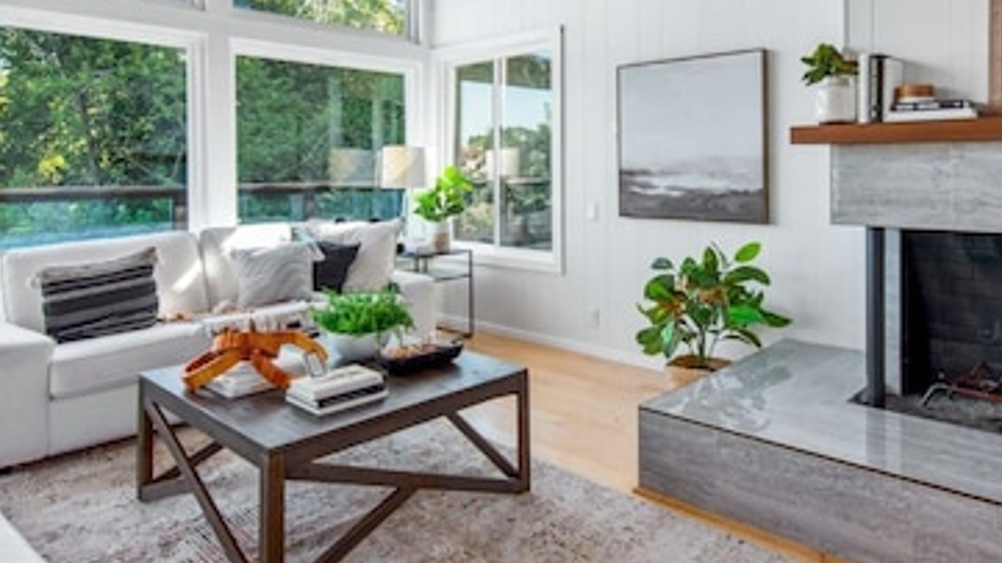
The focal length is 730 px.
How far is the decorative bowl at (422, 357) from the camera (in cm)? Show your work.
Endpoints: (381, 365), (464, 347)
True size ≈ 30.2 cm
Apparent size = √((464 − 381)² + (365 − 347)²) = 85 px
Depth = focal length × true size / apparent size = 730 × 30.2 / 85 = 259.4 cm
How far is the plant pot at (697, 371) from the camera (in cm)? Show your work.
Endpoints: (669, 377), (727, 359)
True size ≈ 30.3 cm
Apparent size = √((727 − 669)² + (377 − 359)²) = 61 px
Depth = focal length × true size / apparent size = 730 × 30.3 / 61 = 362.6 cm
